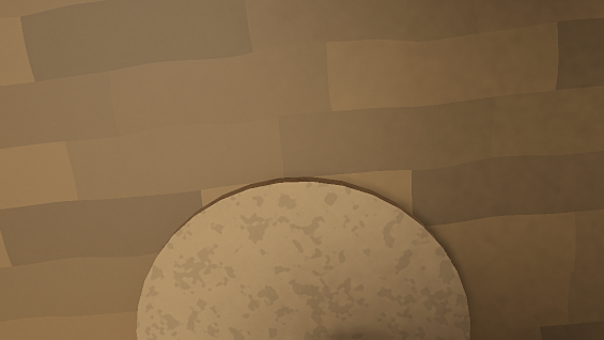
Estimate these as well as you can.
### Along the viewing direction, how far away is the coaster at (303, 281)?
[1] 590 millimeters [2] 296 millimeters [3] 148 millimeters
3

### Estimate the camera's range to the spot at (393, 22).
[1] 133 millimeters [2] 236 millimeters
1

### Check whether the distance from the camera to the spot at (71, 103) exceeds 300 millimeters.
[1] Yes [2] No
2

